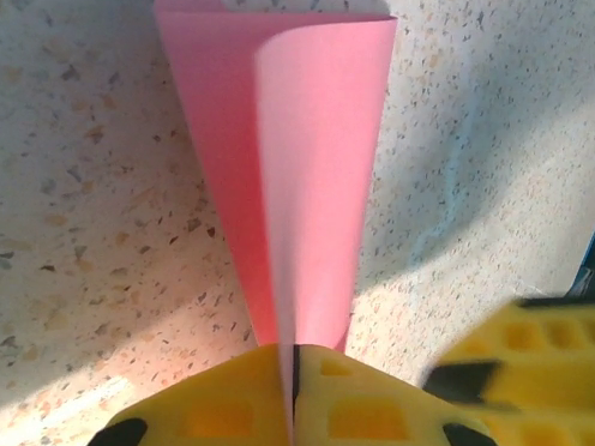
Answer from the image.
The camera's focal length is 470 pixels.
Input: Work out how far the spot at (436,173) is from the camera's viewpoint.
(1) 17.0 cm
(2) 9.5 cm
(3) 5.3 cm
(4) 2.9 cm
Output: 1
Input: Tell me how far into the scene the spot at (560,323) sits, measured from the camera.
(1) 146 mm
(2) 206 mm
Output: 1
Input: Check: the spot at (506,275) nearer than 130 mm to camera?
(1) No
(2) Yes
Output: 1
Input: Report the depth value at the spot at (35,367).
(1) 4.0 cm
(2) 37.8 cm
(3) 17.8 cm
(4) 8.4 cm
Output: 4
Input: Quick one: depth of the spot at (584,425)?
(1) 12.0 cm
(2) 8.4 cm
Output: 1
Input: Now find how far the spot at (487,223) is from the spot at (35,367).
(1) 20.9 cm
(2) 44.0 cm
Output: 1
